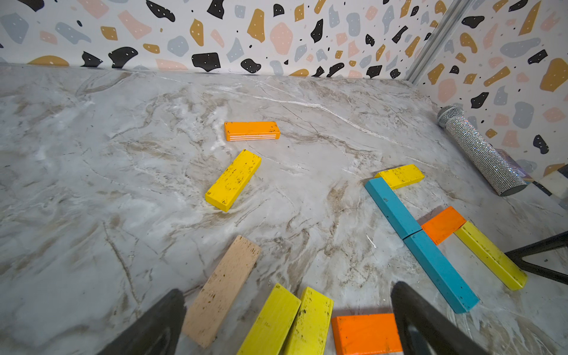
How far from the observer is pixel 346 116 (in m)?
0.427

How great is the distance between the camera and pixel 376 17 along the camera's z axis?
0.494 m

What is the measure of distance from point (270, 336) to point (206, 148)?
0.755ft

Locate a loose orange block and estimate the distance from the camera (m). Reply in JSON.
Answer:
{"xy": [365, 333], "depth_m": 0.186}

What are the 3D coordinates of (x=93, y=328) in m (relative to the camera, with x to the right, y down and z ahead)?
(-0.148, 0.107, 0.157)

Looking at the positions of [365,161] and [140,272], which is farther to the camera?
[365,161]

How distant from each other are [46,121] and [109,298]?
0.805 feet

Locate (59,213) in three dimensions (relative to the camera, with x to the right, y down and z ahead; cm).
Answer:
(-22.1, 2.7, 19.9)

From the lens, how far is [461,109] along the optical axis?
459 millimetres

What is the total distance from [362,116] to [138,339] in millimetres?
477

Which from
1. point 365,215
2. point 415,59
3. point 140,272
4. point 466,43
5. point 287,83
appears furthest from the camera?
point 415,59

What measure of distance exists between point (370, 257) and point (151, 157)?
0.304m

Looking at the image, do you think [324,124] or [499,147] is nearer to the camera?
[324,124]

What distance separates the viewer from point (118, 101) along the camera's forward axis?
0.304 meters

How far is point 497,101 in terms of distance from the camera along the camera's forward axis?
51.8cm

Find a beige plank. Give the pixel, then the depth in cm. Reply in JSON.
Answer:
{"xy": [222, 292], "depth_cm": 17.9}

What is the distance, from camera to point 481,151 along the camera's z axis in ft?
1.336

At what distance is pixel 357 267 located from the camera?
23.5cm

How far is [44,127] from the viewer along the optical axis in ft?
0.824
